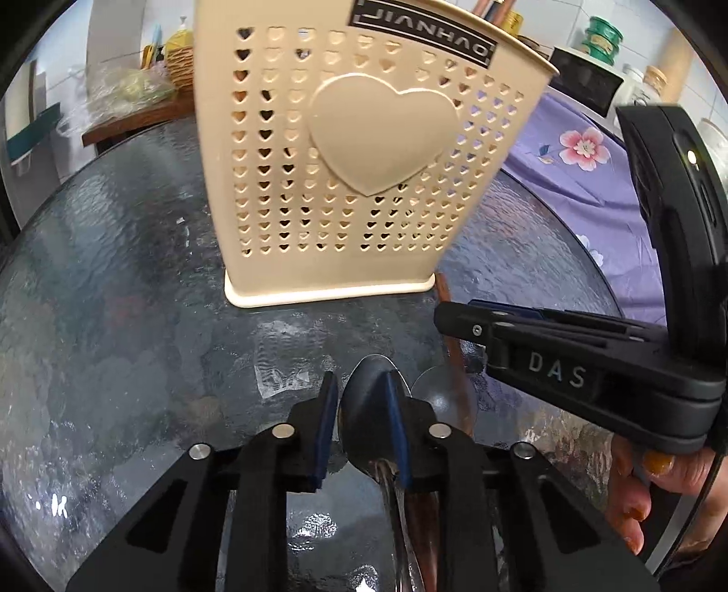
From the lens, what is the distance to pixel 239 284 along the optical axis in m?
0.136

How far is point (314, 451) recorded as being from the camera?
0.071m

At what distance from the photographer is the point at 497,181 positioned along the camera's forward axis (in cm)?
36.9

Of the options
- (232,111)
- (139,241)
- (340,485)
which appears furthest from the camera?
(139,241)

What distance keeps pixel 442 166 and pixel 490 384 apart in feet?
0.409

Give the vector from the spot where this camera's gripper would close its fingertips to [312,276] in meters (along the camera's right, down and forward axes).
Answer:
(-0.027, -0.051, 0.014)

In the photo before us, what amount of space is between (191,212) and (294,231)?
138 millimetres

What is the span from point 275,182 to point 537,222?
1.186 ft

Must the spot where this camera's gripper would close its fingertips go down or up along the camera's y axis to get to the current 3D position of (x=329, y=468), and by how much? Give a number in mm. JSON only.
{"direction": "down", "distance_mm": 38}

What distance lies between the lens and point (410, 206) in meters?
0.122

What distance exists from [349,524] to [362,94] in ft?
0.540

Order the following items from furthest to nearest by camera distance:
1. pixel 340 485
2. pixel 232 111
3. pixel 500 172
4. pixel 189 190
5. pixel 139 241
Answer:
pixel 500 172 > pixel 189 190 > pixel 139 241 > pixel 340 485 > pixel 232 111

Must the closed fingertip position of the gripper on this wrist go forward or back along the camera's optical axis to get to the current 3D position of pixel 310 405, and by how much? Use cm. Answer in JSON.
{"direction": "back", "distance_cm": 3.7}

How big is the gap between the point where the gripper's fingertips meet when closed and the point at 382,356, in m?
0.019

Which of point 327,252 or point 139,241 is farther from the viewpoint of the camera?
point 139,241

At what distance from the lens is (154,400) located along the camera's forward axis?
0.105 m

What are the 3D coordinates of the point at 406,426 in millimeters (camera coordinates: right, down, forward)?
(14, 38, 82)

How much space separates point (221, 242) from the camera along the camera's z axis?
11.2 cm

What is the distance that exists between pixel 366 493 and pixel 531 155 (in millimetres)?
817

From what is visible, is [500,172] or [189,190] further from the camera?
[500,172]

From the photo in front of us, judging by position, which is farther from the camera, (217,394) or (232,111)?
(217,394)

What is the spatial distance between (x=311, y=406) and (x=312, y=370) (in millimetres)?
45

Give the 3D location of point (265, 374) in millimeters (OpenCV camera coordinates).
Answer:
(-48, 34, 129)

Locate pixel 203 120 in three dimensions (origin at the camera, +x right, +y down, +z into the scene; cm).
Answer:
(-5.1, -6.0, 6.4)

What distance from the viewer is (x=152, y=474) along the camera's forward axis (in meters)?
0.083

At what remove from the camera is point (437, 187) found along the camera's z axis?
0.116 m

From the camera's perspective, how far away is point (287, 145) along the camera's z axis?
81 mm
